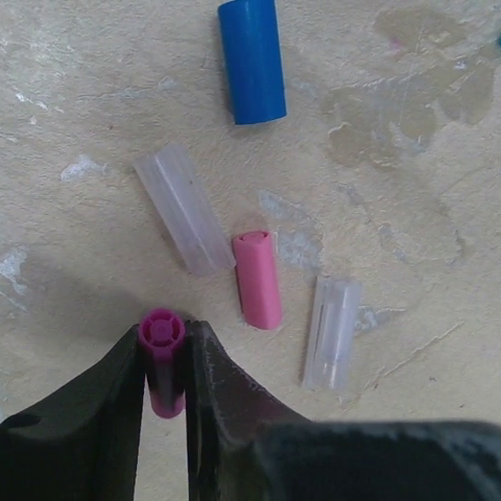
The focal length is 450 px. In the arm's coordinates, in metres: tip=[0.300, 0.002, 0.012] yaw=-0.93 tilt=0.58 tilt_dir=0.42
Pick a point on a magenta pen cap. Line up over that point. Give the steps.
Magenta pen cap: at (165, 360)
Where the gripper would land: (171, 328)
Offset right in the picture ≈ -0.004 m
Offset up in the picture ≈ 0.003 m
Picture right, in the arm's axes = (cos(yaw), sin(yaw)) = (cos(-0.93), sin(-0.93)) = (0.598, -0.802)
Picture up, in the arm's axes = (-sin(yaw), cos(yaw)) = (0.802, 0.598)
Move = offset right * picture right + offset up * picture up = -0.004 * (0.598, -0.802) + 0.003 * (0.802, 0.598) = (0.000, 0.005) m
Goal = tip + move = (0.300, 0.002) + (0.000, 0.005) = (0.300, 0.007) m
Distance to move = sqrt(0.000^2 + 0.005^2) = 0.005 m
Already lined up (within 0.02 m)? 0.005 < 0.02, so yes
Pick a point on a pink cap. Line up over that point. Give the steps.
Pink cap: at (257, 279)
Where the gripper would land: (171, 328)
Offset right in the picture ≈ 0.027 m
Offset up in the picture ≈ 0.017 m
Picture right, in the arm's axes = (cos(yaw), sin(yaw)) = (cos(-0.93), sin(-0.93)) = (0.598, -0.802)
Picture up, in the arm's axes = (-sin(yaw), cos(yaw)) = (0.802, 0.598)
Move = offset right * picture right + offset up * picture up = 0.027 * (0.598, -0.802) + 0.017 * (0.802, 0.598) = (0.030, -0.011) m
Goal = tip + move = (0.300, 0.002) + (0.030, -0.011) = (0.330, -0.009) m
Distance to move = sqrt(0.030^2 + (-0.011)^2) = 0.032 m
Already lined up (within 0.02 m)? 0.032 >= 0.02, so no
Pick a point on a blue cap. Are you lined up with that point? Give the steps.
Blue cap: at (252, 60)
Where the gripper would land: (171, 328)
Offset right in the picture ≈ 0.020 m
Offset up in the picture ≈ 0.081 m
Picture right, in the arm's axes = (cos(yaw), sin(yaw)) = (cos(-0.93), sin(-0.93)) = (0.598, -0.802)
Picture up, in the arm's axes = (-sin(yaw), cos(yaw)) = (0.802, 0.598)
Move = offset right * picture right + offset up * picture up = 0.020 * (0.598, -0.802) + 0.081 * (0.802, 0.598) = (0.077, 0.032) m
Goal = tip + move = (0.300, 0.002) + (0.077, 0.032) = (0.377, 0.034) m
Distance to move = sqrt(0.077^2 + 0.032^2) = 0.083 m
Lined up (within 0.02 m)? 0.083 >= 0.02, so no
